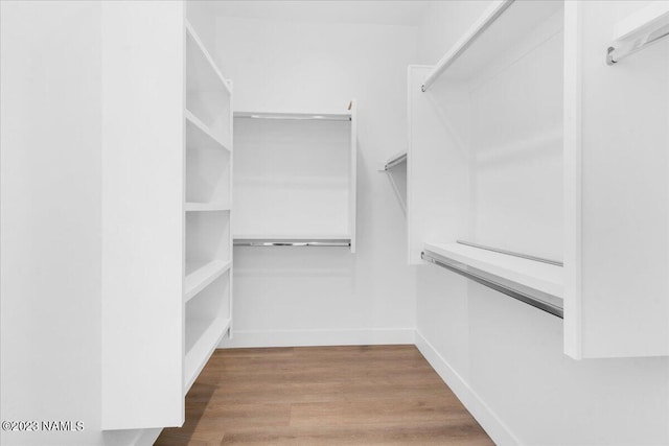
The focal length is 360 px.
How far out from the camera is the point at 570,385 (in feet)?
3.37

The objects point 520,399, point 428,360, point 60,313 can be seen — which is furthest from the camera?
point 428,360

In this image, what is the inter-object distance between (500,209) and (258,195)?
4.97 feet

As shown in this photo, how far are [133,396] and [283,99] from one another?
1.91 meters

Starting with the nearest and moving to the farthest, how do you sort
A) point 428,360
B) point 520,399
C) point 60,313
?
point 60,313
point 520,399
point 428,360

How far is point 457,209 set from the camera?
1.60m

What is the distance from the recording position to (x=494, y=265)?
38.4 inches

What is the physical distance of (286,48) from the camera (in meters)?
2.39

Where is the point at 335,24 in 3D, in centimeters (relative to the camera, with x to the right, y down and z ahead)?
(0, -132, 241)

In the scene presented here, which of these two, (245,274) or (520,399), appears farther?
(245,274)

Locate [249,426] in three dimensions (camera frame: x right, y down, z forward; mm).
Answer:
(-350, 838, 1488)

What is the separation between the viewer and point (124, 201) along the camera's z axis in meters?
1.04

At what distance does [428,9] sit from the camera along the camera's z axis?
2.27m

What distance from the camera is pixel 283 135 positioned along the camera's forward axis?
7.80ft

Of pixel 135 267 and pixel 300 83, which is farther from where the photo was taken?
pixel 300 83

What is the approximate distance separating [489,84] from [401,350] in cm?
165

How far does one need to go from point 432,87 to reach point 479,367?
1239 millimetres

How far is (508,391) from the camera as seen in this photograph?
1342 millimetres

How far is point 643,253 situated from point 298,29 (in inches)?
92.3

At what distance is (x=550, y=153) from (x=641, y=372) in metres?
0.62

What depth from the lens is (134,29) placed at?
3.42 feet

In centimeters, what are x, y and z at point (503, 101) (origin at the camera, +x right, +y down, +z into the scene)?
(63, -45, 136)

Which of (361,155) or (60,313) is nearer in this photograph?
(60,313)
